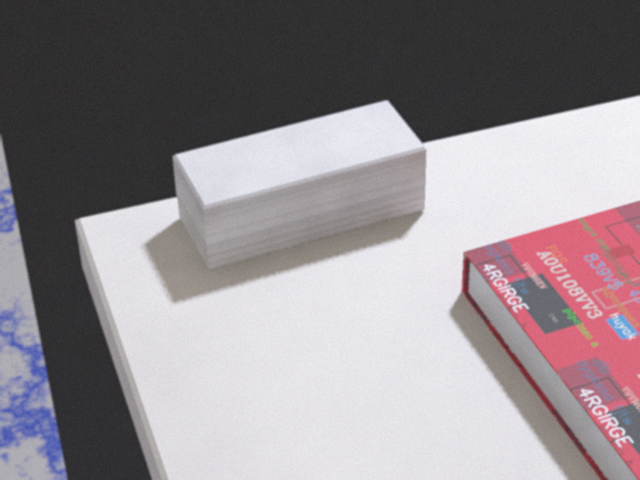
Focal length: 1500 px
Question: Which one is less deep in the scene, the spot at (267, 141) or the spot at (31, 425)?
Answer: spot at (267, 141)

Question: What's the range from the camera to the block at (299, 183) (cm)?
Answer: 59.3

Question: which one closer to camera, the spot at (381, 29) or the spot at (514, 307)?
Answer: spot at (514, 307)

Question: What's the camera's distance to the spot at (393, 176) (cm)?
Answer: 61.1

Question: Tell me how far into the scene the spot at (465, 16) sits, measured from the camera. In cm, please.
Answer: 93.6

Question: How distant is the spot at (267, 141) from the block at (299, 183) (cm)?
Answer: 3.0

